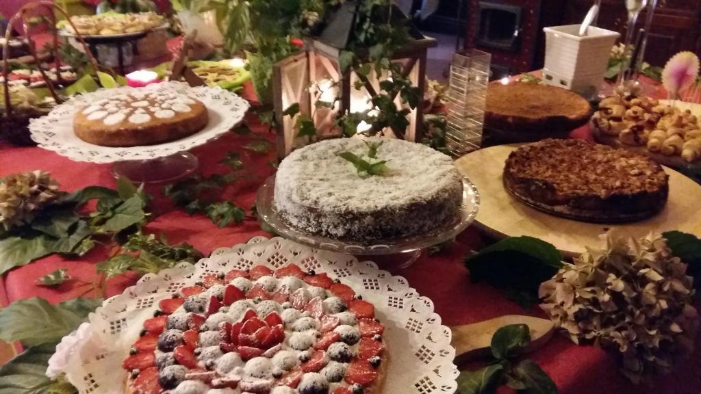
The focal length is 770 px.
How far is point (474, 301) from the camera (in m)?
1.045
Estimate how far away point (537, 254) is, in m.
1.038
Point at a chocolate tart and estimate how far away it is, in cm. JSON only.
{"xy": [586, 180], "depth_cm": 120.7}
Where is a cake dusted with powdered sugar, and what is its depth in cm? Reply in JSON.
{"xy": [367, 195], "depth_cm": 103.7}
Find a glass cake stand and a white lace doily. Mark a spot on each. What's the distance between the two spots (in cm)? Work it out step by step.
Glass cake stand: at (380, 247), depth ≈ 100.5 cm
White lace doily: at (86, 151), depth ≈ 123.9 cm
Gap in the image plane ≈ 48.1 cm
Depth gap = 123.9 - 100.5 = 23.4 cm
Distance = √(gap in the image plane² + depth gap²) = √(48.1² + 23.4²) = 53.5 cm
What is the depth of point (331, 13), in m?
1.252
